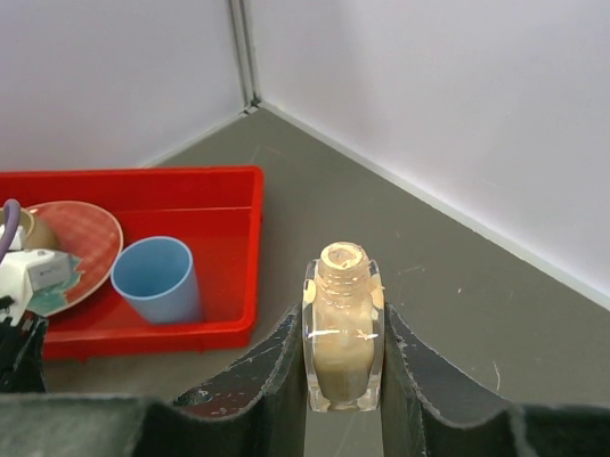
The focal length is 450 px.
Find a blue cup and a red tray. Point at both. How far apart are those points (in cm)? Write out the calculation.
Blue cup: pixel (156, 279), depth: about 55.1 cm
Red tray: pixel (164, 179), depth: about 68.7 cm
Difference in the image plane: about 15.4 cm
Depth difference = 68.7 - 55.1 = 13.6 cm
Total distance = sqrt(difference in the image plane^2 + depth difference^2) = sqrt(15.4^2 + 13.6^2) = 20.5 cm
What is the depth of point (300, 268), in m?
0.67
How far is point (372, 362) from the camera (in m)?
0.11
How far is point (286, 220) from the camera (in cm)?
73.7
